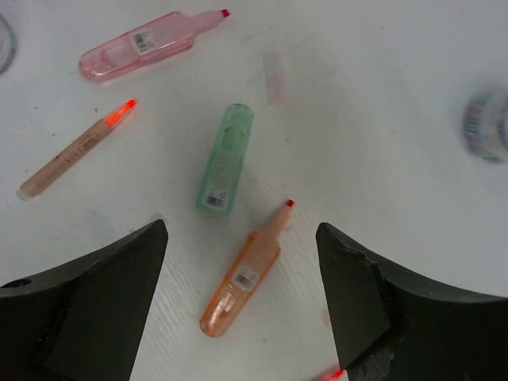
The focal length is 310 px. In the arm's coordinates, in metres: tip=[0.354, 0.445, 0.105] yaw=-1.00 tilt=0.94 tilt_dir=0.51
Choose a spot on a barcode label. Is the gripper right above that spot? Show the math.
Barcode label: at (144, 40)
Going straight down, the gripper lands at: (236, 221)
Gap right in the picture ≈ -0.069 m
Gap up in the picture ≈ 0.132 m
Picture right, in the arm's axes = (cos(yaw), sin(yaw)) = (cos(-1.00), sin(-1.00)) = (0.540, -0.841)
Picture up, in the arm's axes = (-sin(yaw), cos(yaw)) = (0.841, 0.540)
Move = gap right × picture right + gap up × picture up = -0.069 × (0.540, -0.841) + 0.132 × (0.841, 0.540) = (0.074, 0.129) m
New position = tip + move = (0.354, 0.445) + (0.074, 0.129) = (0.428, 0.574) m
Length of the move = √(0.074² + 0.129²) = 0.149 m
Lined up (within 0.02 m)? 0.149 ≥ 0.02, so no
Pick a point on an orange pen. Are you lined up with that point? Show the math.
Orange pen: at (64, 160)
Going straight down, the gripper lands at: (236, 221)
Gap right in the picture ≈ -0.124 m
Gap up in the picture ≈ 0.044 m
Picture right, in the arm's axes = (cos(yaw), sin(yaw)) = (cos(-1.00), sin(-1.00)) = (0.540, -0.841)
Picture up, in the arm's axes = (-sin(yaw), cos(yaw)) = (0.841, 0.540)
Move = gap right × picture right + gap up × picture up = -0.124 × (0.540, -0.841) + 0.044 × (0.841, 0.540) = (-0.030, 0.128) m
New position = tip + move = (0.354, 0.445) + (-0.030, 0.128) = (0.324, 0.573) m
Length of the move = √((-0.030)² + 0.128²) = 0.131 m
Lined up (within 0.02 m)? 0.131 ≥ 0.02, so no
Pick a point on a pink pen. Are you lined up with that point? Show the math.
Pink pen: at (167, 36)
Going straight down, the gripper lands at: (236, 221)
Gap right in the picture ≈ -0.052 m
Gap up in the picture ≈ 0.136 m
Picture right, in the arm's axes = (cos(yaw), sin(yaw)) = (cos(-1.00), sin(-1.00)) = (0.540, -0.841)
Picture up, in the arm's axes = (-sin(yaw), cos(yaw)) = (0.841, 0.540)
Move = gap right × picture right + gap up × picture up = -0.052 × (0.540, -0.841) + 0.136 × (0.841, 0.540) = (0.086, 0.117) m
New position = tip + move = (0.354, 0.445) + (0.086, 0.117) = (0.440, 0.562) m
Length of the move = √(0.086² + 0.117²) = 0.145 m
Lined up (within 0.02 m)? 0.145 ≥ 0.02, so no
